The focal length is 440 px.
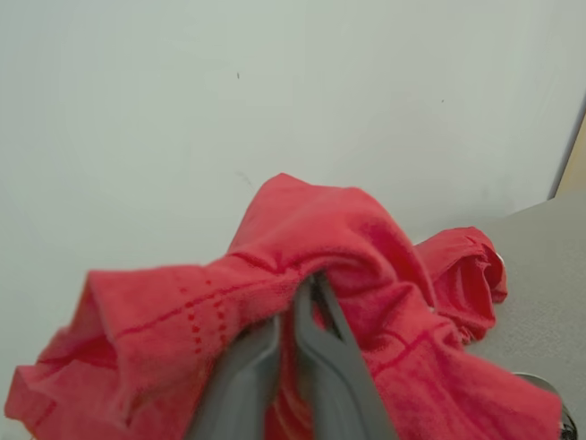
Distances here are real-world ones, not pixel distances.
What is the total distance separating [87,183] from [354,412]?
0.596m

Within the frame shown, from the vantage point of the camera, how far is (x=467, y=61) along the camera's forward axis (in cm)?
103.3

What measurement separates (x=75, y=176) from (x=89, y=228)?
7.9 centimetres

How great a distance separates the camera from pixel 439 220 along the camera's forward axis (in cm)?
120.5

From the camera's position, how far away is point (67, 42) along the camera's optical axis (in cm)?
51.4

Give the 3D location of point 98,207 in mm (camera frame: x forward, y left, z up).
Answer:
(603, 273, 17)

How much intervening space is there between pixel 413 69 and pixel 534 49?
1.683ft

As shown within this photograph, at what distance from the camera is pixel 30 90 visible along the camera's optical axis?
505 mm

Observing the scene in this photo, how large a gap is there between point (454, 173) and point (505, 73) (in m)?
0.281

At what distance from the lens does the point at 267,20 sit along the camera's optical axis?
67.6 centimetres

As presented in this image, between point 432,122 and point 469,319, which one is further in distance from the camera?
point 432,122

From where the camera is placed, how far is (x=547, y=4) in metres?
1.168

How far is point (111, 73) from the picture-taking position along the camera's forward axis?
0.557 m

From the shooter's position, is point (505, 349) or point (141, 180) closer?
point (505, 349)

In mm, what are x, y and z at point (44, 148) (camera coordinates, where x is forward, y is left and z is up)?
(534, 311, 90)

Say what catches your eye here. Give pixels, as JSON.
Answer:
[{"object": "fabric", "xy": [168, 329]}]

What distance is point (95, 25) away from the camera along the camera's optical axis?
52.7 cm

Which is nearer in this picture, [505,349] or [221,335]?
[221,335]
